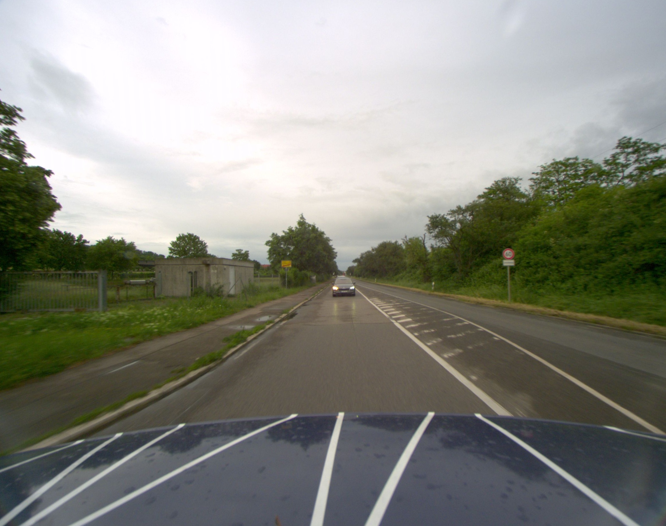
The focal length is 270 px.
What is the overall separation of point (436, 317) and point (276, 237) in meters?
30.7

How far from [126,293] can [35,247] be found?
5510mm

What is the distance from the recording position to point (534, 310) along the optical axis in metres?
10.7

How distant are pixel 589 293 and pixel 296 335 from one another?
12871 millimetres

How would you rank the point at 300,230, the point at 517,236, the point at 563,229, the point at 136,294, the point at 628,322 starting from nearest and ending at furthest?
1. the point at 628,322
2. the point at 563,229
3. the point at 136,294
4. the point at 517,236
5. the point at 300,230

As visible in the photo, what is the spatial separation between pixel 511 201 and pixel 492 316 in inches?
918

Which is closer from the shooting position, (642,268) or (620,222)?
(642,268)

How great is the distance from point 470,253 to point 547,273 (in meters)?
10.0

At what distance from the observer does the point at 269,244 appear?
41332mm

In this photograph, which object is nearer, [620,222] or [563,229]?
[620,222]

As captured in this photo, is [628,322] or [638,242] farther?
[638,242]

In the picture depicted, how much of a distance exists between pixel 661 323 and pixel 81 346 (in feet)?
50.3

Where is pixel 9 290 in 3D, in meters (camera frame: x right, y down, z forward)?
(-14.39, 1.26, 12.33)

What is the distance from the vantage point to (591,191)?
18383 mm

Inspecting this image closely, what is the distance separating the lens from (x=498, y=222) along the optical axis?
2291 cm

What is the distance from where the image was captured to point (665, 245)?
1004cm

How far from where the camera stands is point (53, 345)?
5.36 metres

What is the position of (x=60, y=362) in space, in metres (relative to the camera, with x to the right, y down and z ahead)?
(-4.74, 1.75, 4.71)

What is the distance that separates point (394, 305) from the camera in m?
13.2

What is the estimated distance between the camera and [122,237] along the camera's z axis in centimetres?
6597

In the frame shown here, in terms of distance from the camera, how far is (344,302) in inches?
625

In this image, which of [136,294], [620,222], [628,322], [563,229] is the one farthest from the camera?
[136,294]

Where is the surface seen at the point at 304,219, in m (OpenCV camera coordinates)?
(-3.84, -6.02, 37.89)
